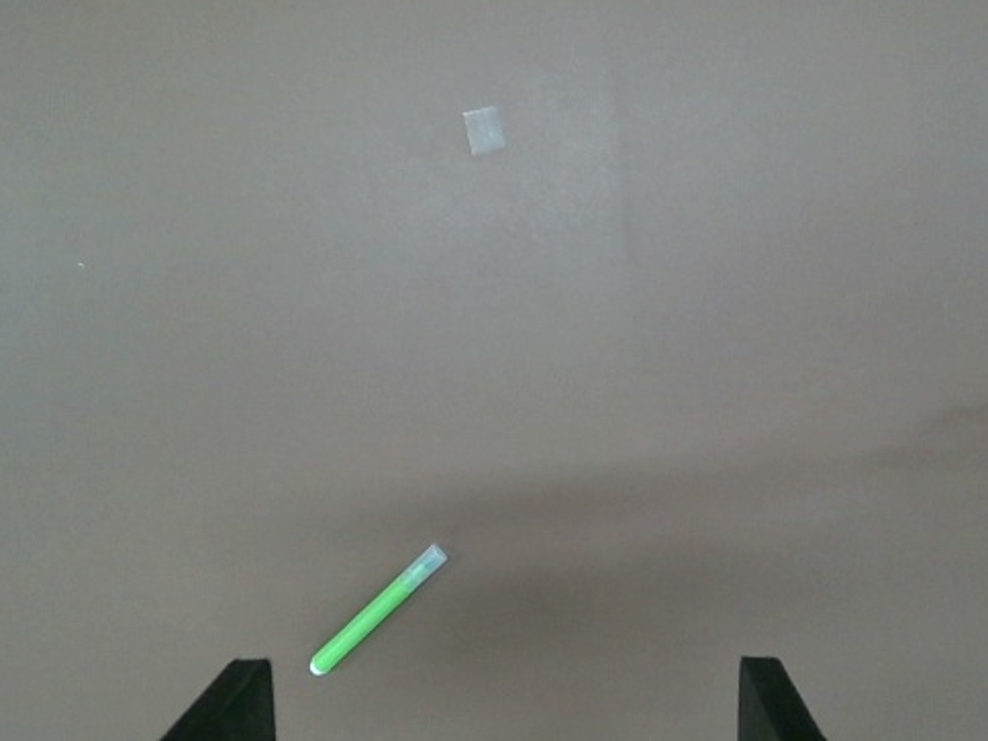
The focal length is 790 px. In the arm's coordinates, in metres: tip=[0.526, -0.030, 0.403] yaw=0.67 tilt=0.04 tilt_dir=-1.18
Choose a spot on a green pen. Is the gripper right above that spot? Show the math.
Green pen: at (390, 599)
Where the gripper would land: (549, 393)
Offset right in the image ≈ -0.121 m
Offset up in the image ≈ -0.151 m
Image right, in the arm's axes = (cos(yaw), sin(yaw)) = (cos(0.67), sin(0.67)) = (0.784, 0.621)
Image up, in the arm's axes = (-sin(yaw), cos(yaw)) = (-0.621, 0.784)
Move = offset right × image right + offset up × image up = -0.121 × (0.784, 0.621) + (-0.151) × (-0.621, 0.784) = (-0.001, -0.194) m
New position = tip + move = (0.526, -0.030) + (-0.001, -0.194) = (0.525, -0.224) m
Distance to move = √((-0.001)² + (-0.194)²) = 0.194 m
Lined up (within 0.02 m)? 0.194 ≥ 0.02, so no
